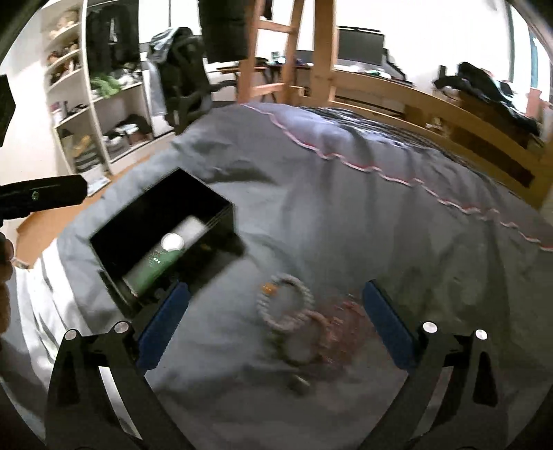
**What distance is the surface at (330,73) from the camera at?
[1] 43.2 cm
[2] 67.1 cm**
[2] 67.1 cm

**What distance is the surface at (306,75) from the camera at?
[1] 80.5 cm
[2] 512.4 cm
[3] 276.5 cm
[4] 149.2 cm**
[4] 149.2 cm

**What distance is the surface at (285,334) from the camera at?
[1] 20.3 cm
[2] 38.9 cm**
[1] 20.3 cm

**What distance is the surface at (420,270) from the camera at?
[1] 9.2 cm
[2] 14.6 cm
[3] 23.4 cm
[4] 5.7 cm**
[3] 23.4 cm

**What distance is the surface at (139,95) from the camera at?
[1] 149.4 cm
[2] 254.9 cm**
[1] 149.4 cm

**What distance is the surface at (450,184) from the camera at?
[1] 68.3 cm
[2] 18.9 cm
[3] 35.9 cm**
[3] 35.9 cm

